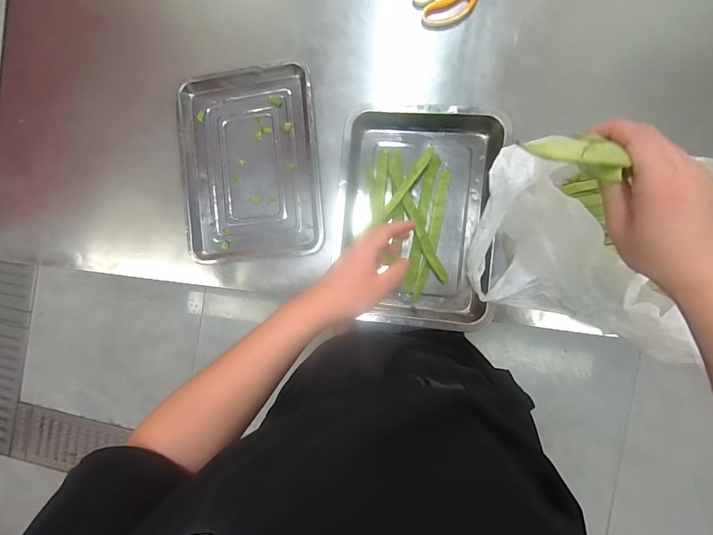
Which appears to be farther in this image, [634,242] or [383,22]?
[383,22]

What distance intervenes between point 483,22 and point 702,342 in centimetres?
58.3

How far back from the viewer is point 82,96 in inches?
29.13

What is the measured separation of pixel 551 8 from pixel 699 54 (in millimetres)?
232

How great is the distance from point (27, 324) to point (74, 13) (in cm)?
153.1

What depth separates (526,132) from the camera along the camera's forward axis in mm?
643

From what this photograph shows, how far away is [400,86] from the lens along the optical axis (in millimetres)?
679

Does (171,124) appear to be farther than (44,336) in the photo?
No

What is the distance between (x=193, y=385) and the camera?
395 millimetres

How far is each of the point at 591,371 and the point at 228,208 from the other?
1364mm

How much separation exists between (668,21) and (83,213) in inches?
42.83

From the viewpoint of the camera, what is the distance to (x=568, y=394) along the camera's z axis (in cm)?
143.6

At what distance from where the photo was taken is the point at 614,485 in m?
1.413

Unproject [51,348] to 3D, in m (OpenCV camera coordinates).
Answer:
(-1.393, 0.369, 1.645)

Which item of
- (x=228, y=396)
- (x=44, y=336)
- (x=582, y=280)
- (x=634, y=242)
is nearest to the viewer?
(x=634, y=242)

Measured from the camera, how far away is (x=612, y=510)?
140.9 cm

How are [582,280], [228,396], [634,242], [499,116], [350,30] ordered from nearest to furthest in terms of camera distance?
[634,242] < [228,396] < [582,280] < [499,116] < [350,30]

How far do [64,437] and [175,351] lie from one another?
773mm

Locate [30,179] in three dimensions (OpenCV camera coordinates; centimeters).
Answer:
(-67.8, -18.3, 75.3)

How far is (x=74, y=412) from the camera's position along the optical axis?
5.228ft

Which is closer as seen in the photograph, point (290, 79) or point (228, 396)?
point (228, 396)

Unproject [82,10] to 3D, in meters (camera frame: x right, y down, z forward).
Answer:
(-0.537, -0.502, 0.727)

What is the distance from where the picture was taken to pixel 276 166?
0.702 meters
